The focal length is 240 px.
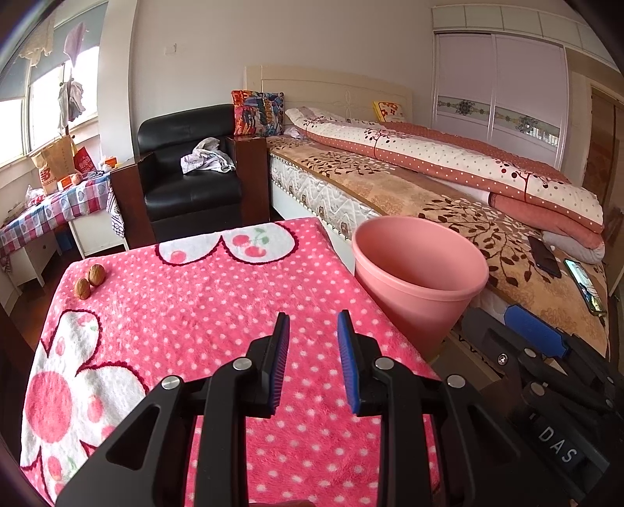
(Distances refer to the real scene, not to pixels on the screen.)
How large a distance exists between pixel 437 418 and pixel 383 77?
2729mm

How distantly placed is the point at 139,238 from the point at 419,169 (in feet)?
4.732

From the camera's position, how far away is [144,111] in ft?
4.078

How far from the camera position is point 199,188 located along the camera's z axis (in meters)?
1.170

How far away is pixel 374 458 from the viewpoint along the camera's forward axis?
0.442 feet

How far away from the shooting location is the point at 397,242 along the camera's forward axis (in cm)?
45.0

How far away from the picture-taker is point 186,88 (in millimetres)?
1314

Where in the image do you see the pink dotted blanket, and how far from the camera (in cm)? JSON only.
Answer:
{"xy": [203, 312], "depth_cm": 26.9}

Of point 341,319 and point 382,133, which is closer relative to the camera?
point 341,319

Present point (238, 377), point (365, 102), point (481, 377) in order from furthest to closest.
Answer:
1. point (365, 102)
2. point (481, 377)
3. point (238, 377)

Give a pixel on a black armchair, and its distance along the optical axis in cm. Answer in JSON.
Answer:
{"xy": [191, 187], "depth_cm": 115.7}

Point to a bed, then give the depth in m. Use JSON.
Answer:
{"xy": [449, 195], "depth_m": 0.591}

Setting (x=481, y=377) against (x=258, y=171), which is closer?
(x=481, y=377)

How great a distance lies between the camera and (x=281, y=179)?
1213mm

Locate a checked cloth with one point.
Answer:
(51, 207)

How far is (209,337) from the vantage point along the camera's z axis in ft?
0.785

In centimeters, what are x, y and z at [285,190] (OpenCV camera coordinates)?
(-14.3, -34.8, 121.4)

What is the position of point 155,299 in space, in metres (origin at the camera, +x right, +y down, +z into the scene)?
(-0.217, 0.059, 0.275)

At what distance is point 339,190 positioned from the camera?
30.73 inches

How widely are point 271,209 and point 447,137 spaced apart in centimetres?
140.3

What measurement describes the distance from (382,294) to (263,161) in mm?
1185

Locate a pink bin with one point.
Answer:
[419, 281]
